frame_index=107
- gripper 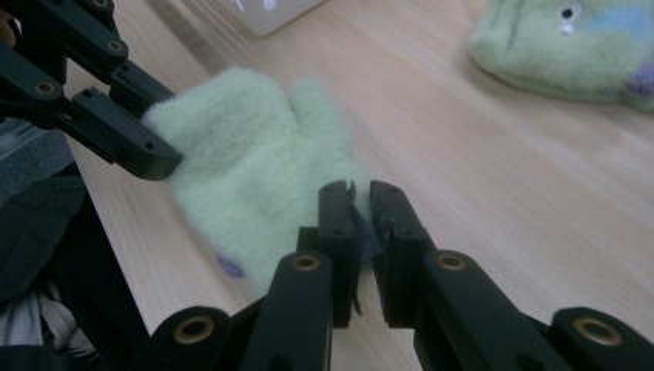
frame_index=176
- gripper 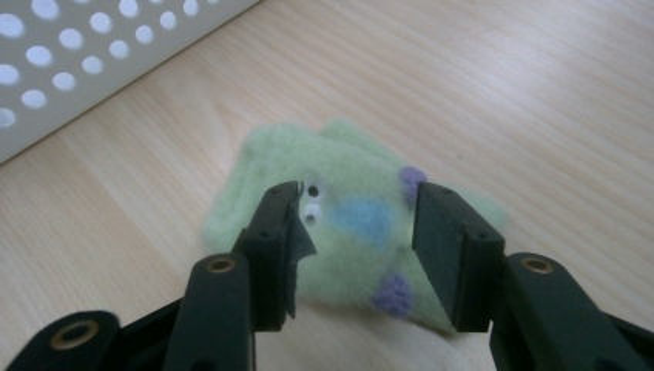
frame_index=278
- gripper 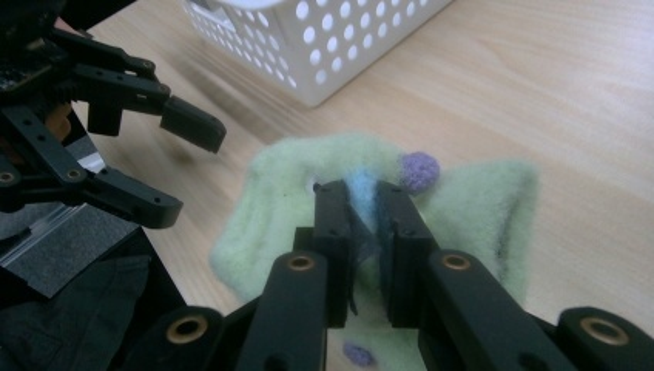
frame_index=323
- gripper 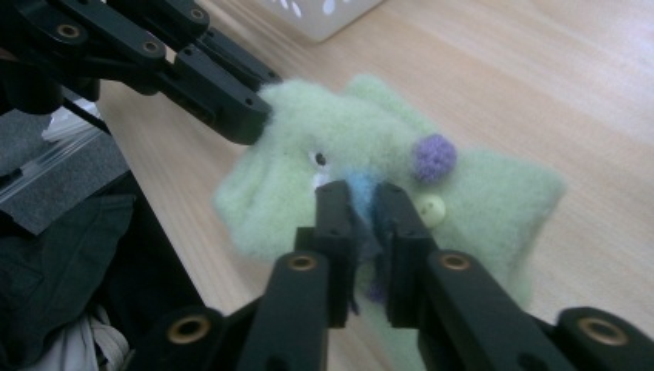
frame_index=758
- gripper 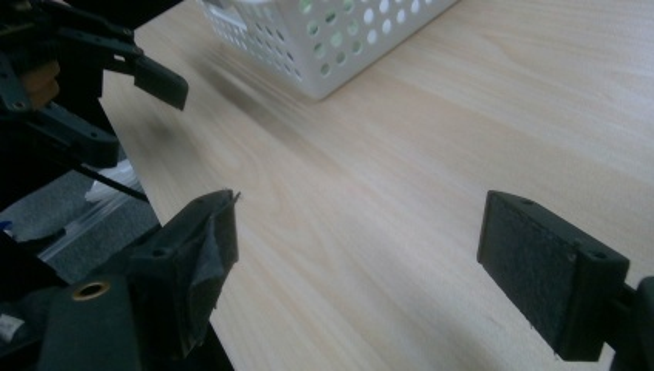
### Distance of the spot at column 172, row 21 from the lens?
45.3 cm

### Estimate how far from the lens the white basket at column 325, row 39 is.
21.9 cm

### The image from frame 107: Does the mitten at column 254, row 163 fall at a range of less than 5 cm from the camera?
No

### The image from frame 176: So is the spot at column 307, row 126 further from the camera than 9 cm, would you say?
Yes

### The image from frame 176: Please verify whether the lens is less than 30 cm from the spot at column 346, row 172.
Yes

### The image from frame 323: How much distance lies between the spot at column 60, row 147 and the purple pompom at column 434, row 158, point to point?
148.9 cm

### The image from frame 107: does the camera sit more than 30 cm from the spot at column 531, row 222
No

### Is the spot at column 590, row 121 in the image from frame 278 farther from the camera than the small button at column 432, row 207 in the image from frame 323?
Yes

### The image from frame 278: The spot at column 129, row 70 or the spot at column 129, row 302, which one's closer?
The spot at column 129, row 70

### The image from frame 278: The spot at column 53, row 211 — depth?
123.5 cm

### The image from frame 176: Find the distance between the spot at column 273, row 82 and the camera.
18.9 cm

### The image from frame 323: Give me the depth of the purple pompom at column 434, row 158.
10.1 cm

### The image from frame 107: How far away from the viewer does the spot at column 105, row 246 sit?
26.5 cm

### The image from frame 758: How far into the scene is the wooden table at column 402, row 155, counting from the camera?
19.8 cm

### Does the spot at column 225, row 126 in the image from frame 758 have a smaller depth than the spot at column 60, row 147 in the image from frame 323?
Yes

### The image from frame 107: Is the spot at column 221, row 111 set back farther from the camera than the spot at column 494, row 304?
Yes

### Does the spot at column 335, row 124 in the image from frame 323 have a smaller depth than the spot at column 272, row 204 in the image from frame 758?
Yes

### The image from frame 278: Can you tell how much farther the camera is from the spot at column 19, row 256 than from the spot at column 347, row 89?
90.0 cm

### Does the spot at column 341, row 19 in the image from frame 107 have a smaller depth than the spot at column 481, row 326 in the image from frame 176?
No

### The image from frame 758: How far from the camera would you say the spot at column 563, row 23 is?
22.7 cm

